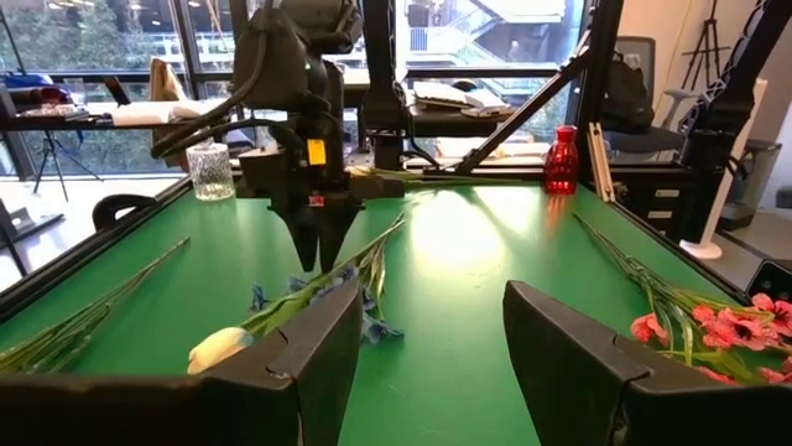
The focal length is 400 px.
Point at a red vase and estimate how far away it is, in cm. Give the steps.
Pixel: (562, 155)
Endpoints: (546, 159), (578, 159)
Size in pixels = 578 - 546 = 32 px
Real size ≈ 5.4 cm
Depth = focal length * real size / size in pixels = 400 * 5.4 / 32 = 67.5 cm
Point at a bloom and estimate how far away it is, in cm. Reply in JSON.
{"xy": [769, 307], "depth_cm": 33.9}
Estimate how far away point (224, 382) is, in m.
0.05
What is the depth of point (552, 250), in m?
0.51
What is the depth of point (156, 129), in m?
1.92
